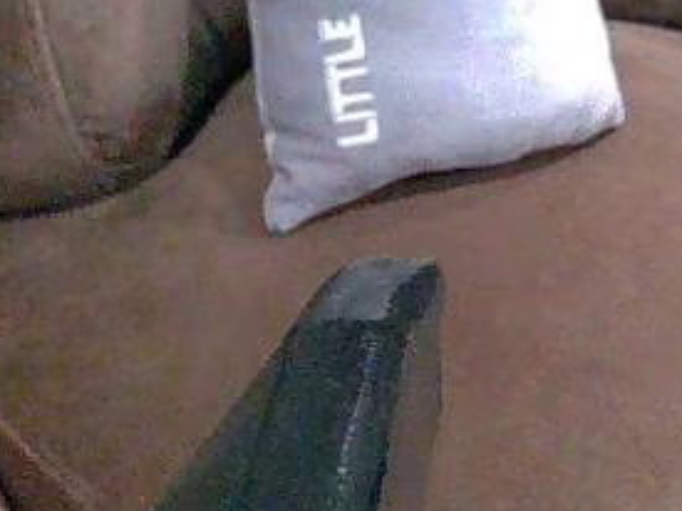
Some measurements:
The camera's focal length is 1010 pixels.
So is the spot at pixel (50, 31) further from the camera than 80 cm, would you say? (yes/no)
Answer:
No
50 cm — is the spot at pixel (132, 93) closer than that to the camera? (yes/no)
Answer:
No
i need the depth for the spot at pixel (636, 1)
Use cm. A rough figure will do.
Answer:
Somewhere near 83 cm.
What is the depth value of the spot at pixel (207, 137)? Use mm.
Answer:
Around 685 mm.
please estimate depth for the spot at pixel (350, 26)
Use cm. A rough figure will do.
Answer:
Estimated at 57 cm.
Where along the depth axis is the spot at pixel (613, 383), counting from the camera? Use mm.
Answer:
I'd estimate 530 mm.
